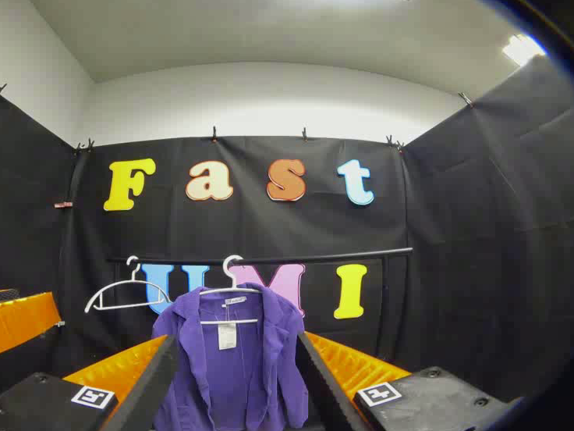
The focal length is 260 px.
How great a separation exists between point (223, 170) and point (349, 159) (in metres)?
0.701

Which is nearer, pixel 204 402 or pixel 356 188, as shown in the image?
pixel 204 402

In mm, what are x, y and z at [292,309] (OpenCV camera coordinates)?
(22, 278, 618)

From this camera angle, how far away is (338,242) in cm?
118.0

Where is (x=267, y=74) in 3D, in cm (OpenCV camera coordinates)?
(-9.9, -141.3, 189.6)

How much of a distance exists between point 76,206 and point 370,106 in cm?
236.7

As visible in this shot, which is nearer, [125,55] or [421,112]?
[125,55]

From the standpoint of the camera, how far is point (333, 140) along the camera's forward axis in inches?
54.49

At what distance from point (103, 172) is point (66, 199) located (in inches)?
10.68

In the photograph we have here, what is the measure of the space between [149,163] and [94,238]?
20.14 inches

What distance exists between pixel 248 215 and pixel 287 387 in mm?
818

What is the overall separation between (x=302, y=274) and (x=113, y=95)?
2229 millimetres

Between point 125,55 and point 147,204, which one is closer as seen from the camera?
point 147,204

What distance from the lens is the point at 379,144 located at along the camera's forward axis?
1.457 m

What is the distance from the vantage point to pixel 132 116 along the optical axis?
1.533 metres

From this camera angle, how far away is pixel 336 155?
1346mm

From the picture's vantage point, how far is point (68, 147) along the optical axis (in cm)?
93.9

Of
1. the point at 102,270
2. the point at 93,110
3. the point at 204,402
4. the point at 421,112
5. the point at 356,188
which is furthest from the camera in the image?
the point at 421,112

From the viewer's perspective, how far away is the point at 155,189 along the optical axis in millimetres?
1064

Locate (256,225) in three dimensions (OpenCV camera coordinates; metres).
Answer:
(-0.137, 0.050, 1.116)

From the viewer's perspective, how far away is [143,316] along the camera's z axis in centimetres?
87.9

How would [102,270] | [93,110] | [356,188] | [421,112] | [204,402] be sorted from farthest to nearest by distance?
[421,112]
[93,110]
[356,188]
[102,270]
[204,402]

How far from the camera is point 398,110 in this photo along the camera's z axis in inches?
80.90
